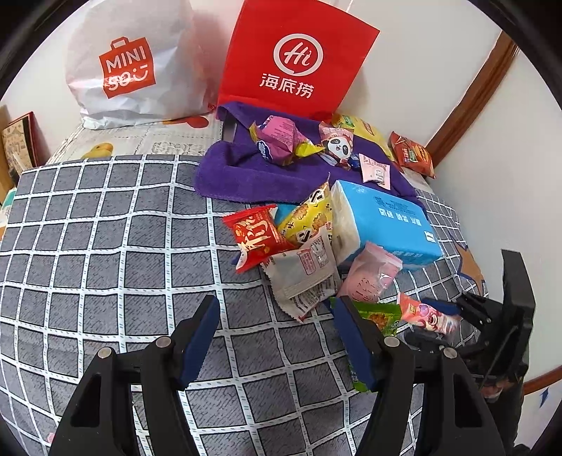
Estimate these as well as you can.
From where this photo was taken, how far away is the red snack packet at pixel (258, 237)? -> 184 mm
Please give distance of the surface at (267, 208) from the red snack packet at pixel (258, 237). -> 38 mm
The surface at (130, 205) is how far from the camera? -> 183 mm
What's the 3D distance the surface at (130, 205) to the surface at (357, 127)? -> 463 mm
does the surface at (400, 283) sit further than 150 mm away from the lens -> yep
Which sits further from the lens, the surface at (357, 127) or the surface at (342, 130)? -> the surface at (357, 127)
The surface at (406, 138) further away than the surface at (155, 168)? -> yep
How far into the scene is the surface at (267, 208), counting from the camera? -> 208 mm
